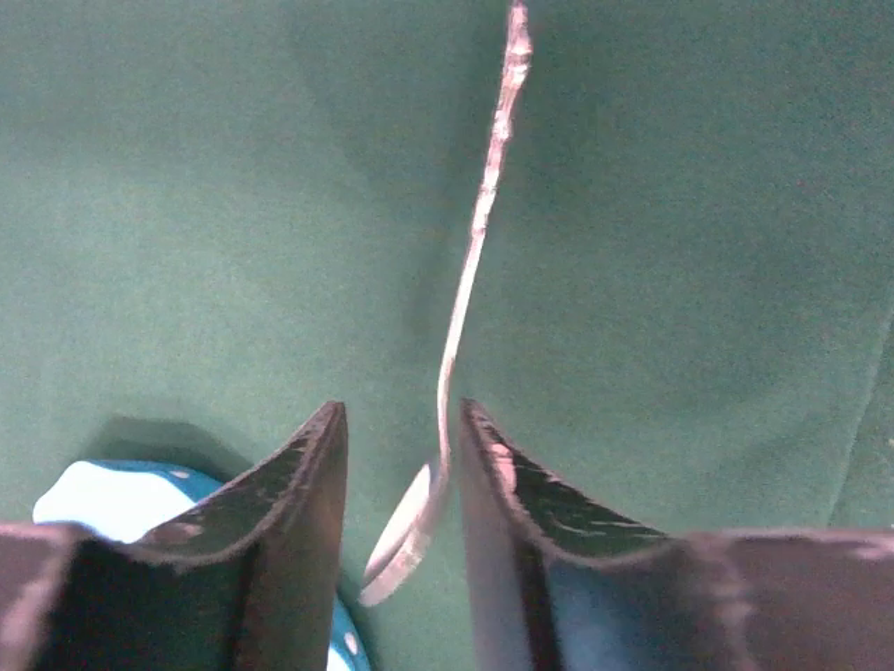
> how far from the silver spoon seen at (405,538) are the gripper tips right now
75 millimetres
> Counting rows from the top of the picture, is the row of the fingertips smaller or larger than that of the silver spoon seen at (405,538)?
smaller
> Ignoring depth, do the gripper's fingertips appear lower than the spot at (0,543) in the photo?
no
